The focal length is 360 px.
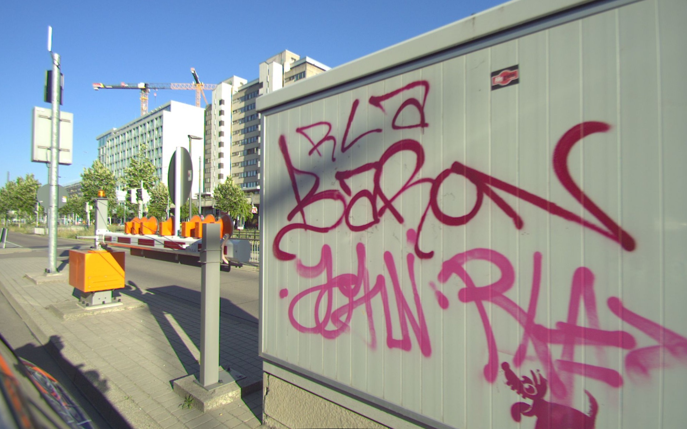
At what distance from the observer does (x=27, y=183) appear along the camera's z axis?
47.1m

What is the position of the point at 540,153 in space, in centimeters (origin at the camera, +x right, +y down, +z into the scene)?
(69, -20, 122)

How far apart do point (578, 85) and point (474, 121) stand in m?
0.33

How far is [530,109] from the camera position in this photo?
4.27 feet

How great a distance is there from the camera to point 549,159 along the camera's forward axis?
1.20m

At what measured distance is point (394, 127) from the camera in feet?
5.53

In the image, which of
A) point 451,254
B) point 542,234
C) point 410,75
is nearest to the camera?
point 542,234

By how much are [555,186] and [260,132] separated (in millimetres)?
1655

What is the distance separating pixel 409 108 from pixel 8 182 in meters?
71.4

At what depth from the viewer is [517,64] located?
125cm

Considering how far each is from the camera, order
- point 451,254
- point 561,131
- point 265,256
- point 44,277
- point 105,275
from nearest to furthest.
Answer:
point 561,131 < point 44,277 < point 105,275 < point 265,256 < point 451,254

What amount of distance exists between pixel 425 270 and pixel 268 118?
808 cm

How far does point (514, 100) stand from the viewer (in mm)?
1341

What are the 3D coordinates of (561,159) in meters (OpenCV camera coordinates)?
(0.78, -0.18, 1.25)

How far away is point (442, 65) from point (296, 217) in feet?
3.60

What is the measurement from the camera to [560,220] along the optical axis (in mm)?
1163

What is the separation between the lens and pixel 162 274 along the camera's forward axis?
9550 millimetres

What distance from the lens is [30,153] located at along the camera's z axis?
8.33 metres

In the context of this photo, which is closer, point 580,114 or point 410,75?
point 580,114

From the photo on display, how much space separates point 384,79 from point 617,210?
0.99 m

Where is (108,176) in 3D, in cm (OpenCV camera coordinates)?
(-1942, -299, 3018)

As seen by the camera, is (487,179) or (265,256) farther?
(265,256)
